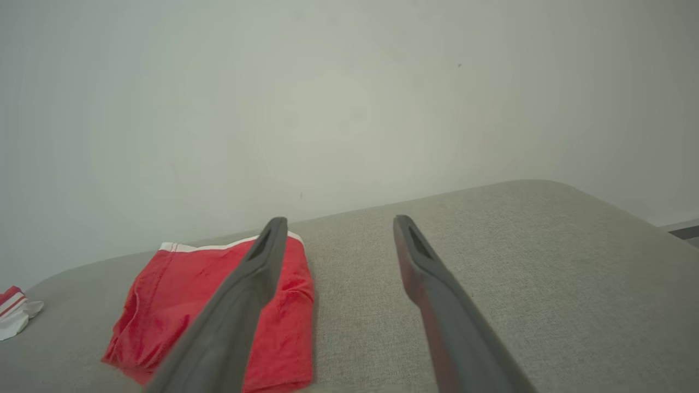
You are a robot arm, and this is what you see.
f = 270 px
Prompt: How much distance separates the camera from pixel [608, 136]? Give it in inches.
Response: 22.3 in

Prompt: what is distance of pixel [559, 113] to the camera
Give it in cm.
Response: 55.5 cm

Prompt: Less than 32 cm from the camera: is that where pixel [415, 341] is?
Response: Yes

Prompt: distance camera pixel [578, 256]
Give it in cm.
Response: 26.5 cm

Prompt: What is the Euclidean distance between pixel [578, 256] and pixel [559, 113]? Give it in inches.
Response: 17.6 in

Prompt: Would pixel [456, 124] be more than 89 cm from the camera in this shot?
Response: No

